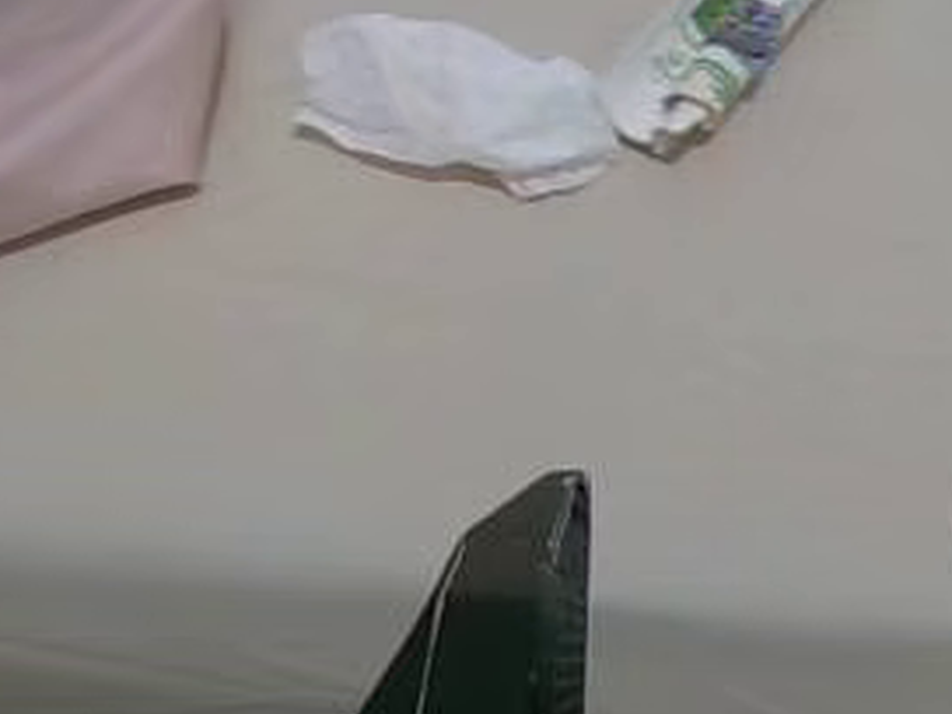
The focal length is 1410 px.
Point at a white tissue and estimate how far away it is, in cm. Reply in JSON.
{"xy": [432, 96], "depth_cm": 43.1}
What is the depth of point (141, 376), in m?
0.383
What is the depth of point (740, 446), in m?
0.393
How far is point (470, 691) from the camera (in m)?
0.081
